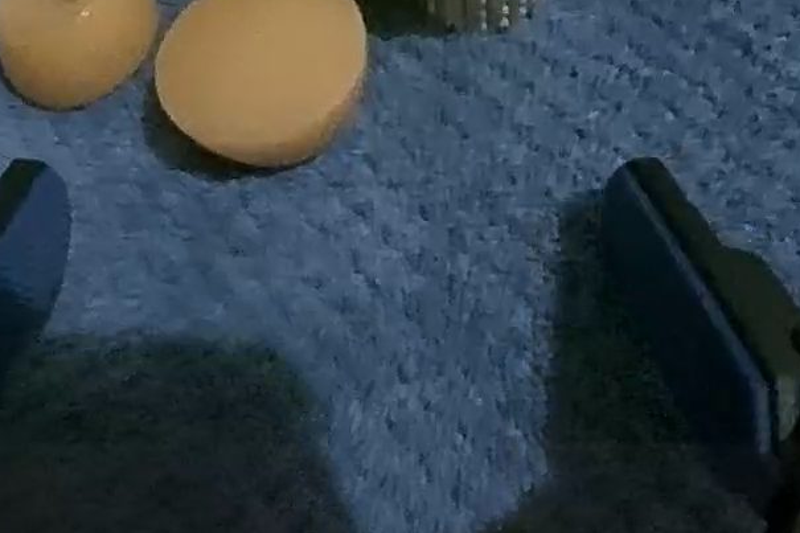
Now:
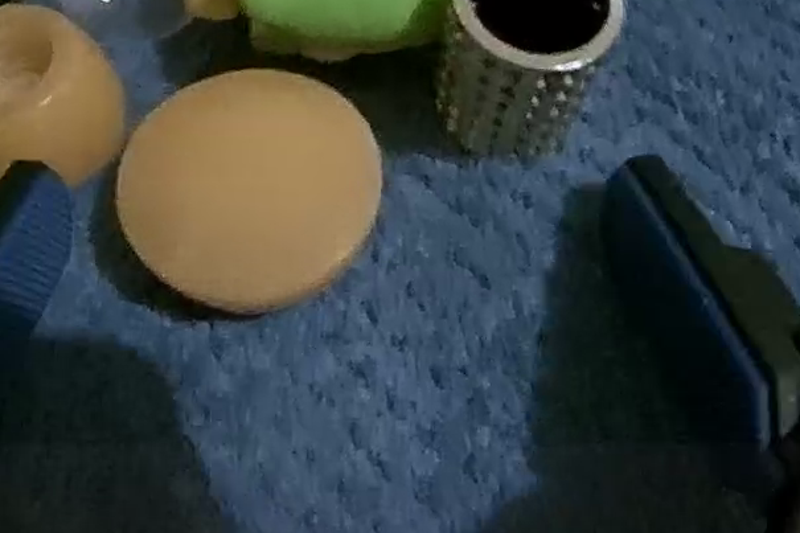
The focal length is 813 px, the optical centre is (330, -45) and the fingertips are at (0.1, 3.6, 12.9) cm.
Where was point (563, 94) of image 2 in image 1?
out of view
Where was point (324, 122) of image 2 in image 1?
[318, 7]
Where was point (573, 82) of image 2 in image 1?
out of view
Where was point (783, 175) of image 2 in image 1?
[734, 33]
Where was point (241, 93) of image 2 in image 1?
out of view
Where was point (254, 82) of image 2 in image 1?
out of view
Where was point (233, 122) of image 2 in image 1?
[245, 15]
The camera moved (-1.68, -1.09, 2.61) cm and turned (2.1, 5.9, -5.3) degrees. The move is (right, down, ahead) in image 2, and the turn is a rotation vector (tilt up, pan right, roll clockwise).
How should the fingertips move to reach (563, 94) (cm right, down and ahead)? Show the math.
Same point in image 1: out of view, so can't triangulate
Depth by eye ~ 11.2 cm
Right of the camera ~ 3.4 cm
Down from the camera ~ 2.0 cm
Offset = (right, down, depth) - fingertips = (3.4, 2.0, 11.2) - (0.1, 3.6, 12.9) = (3.3, -1.6, -1.7) cm
Between the fingers? no
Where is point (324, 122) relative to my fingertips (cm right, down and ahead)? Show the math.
Same point in image 1: (318, 7)
Lens distortion: small
Corrected for the turn = (318, 7) rotated by (-2.1, -5.9, 5.3) degrees = (228, 32)
Shift in x = 228 - 324 = -96 px
Pixels from centre = 228 - 330 = -102 px
Depth = (focal length * move right - pixels from centre * move ahead) / shift = (813 * (-1.68) - (-102) * 2.61) / (-96) = (-1365.84 - (-266.22)) / (-96) = -1099.62 / (-96) = 11.5 cm
Right of the camera = (x - centre x) * depth / focal length = (324 - 330) * 11.5 / 813 = -0.1 cm
Down from the camera = (y - centre y) * depth / focal length = (122 - (-45)) * 11.5 / 813 = 2.4 cm
Offset = (right, down, depth) - fingertips = (-0.1, 2.4, 11.5) - (0.1, 3.6, 12.9) = (-0.2, -1.2, -1.4) cm
Between the fingers? maybe
